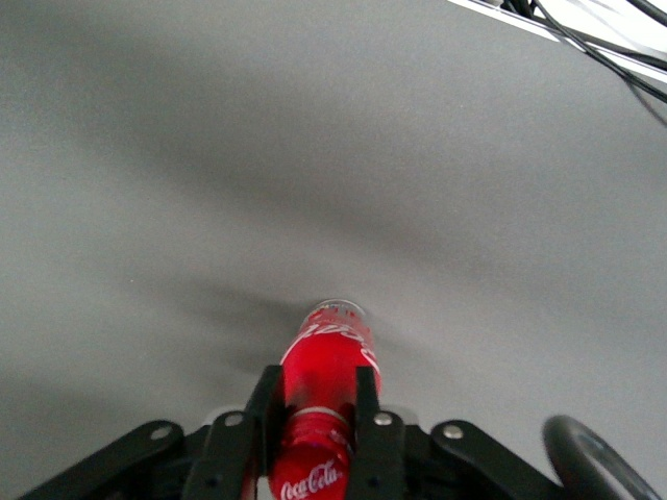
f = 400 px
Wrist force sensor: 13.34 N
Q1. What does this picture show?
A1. A black gripper holds a red Coca-Cola container over a plain grey surface.

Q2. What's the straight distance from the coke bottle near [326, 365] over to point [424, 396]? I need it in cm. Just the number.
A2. 17.2

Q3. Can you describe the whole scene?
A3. A red Coca-Cola container sits between the two black jaws of a gripper at the bottom of the view. Behind it is a mostly bare grey surface with soft shadows. Black cables run across the top right corner, and a thick dark cable or tube curves at the lower right.

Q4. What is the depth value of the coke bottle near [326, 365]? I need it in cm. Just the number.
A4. 16.4

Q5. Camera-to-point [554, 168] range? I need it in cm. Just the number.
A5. 30.4

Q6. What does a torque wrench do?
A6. It tightens a bolt or nut to a chosen torque.

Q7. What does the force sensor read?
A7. 13.34 N

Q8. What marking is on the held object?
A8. It has white Coca-Cola script lettering on a red background.

